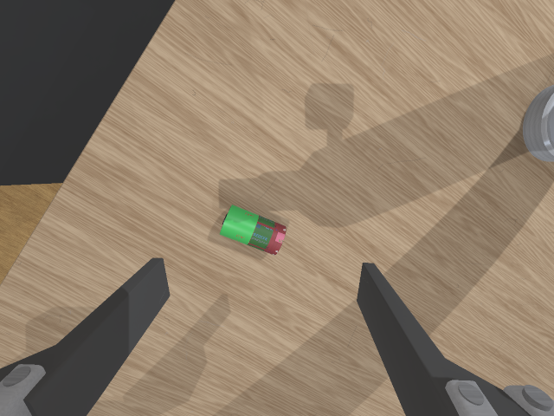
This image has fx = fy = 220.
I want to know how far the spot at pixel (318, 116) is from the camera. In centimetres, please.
Relative to the camera, the spot at pixel (318, 116) sits at a depth of 23.7 centimetres.
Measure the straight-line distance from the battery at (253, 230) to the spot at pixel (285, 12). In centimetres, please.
From the battery at (253, 230) to the spot at pixel (285, 12) it is 21.7 centimetres.
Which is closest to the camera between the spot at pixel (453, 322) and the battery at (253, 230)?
Between the spot at pixel (453, 322) and the battery at (253, 230), the one closer to the camera is the battery at (253, 230).
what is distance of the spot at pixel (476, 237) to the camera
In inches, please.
The spot at pixel (476, 237) is at a depth of 11.0 inches.
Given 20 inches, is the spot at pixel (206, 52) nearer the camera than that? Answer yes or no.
yes
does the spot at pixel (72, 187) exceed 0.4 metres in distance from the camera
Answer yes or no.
no
